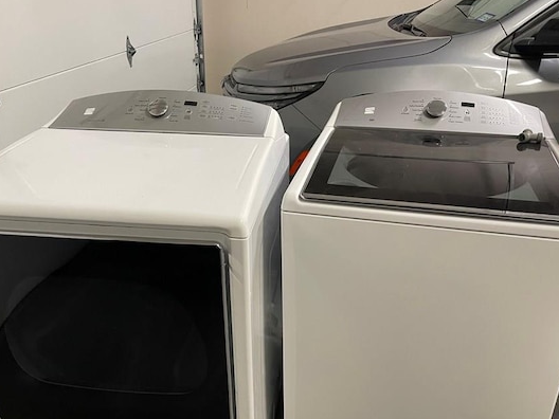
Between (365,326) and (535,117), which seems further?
(535,117)

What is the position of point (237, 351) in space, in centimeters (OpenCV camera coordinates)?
(-9, 31, 114)

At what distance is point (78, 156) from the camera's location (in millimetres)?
1299

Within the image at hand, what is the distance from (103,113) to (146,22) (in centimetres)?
179

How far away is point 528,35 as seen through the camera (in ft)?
7.05

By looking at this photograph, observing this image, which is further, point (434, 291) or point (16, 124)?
point (16, 124)

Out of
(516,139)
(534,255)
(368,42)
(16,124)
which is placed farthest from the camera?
(368,42)

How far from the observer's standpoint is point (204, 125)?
145cm

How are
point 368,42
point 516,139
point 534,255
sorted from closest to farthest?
point 534,255
point 516,139
point 368,42

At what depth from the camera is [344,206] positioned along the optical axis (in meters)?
1.10

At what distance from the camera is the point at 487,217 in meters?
1.05

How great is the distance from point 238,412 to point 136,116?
0.84 meters

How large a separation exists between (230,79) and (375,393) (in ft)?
6.60

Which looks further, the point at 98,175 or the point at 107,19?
the point at 107,19

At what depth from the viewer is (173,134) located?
4.69 feet

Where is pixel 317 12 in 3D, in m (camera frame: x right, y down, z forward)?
(0.28, -1.49, 4.01)

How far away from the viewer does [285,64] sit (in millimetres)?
2515

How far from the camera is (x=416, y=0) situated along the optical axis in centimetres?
387

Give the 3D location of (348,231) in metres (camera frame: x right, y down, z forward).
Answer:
(0.14, 0.05, 1.10)

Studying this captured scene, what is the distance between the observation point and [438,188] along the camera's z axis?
45.7 inches

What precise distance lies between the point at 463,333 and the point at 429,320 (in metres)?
0.08

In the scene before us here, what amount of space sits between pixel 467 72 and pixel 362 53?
45cm
